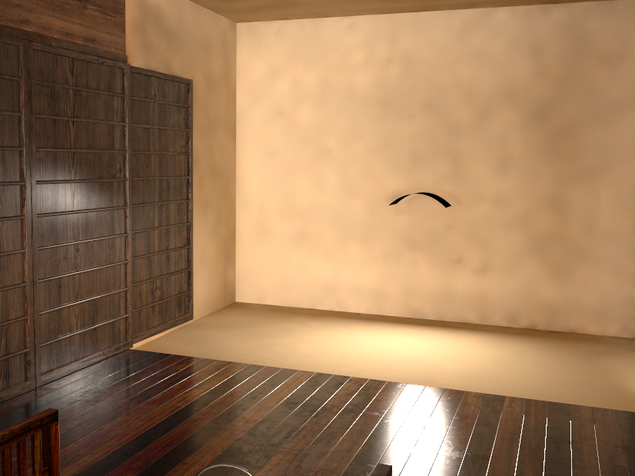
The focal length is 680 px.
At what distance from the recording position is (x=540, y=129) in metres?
5.51

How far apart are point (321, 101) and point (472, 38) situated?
4.63ft

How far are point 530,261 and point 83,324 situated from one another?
3520 millimetres

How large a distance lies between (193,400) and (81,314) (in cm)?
106

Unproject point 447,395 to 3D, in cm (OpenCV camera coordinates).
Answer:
(75, 92, 399)

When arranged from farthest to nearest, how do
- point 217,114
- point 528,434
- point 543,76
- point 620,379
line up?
point 217,114 > point 543,76 > point 620,379 > point 528,434

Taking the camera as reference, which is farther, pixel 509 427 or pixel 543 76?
pixel 543 76

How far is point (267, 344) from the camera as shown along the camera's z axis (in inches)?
205

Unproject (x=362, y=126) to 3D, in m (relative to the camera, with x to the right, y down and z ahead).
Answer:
(0.40, -0.99, 6.01)

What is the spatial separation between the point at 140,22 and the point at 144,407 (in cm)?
276

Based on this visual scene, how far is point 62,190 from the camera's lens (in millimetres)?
4154

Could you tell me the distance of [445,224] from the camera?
585cm

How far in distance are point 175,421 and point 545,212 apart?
349 centimetres

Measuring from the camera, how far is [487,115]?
5639 millimetres

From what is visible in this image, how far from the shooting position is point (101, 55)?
438cm

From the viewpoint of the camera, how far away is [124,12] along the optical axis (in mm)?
4599

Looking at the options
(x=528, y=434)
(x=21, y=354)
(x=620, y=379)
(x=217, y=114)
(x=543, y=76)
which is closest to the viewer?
(x=528, y=434)

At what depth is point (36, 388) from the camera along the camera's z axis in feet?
13.2

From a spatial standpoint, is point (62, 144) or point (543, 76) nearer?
point (62, 144)

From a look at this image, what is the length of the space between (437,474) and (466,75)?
3.66 metres

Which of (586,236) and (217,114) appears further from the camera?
(217,114)

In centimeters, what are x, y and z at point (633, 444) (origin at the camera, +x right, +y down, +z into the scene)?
(154, 100, 333)

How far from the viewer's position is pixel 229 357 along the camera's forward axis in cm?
487
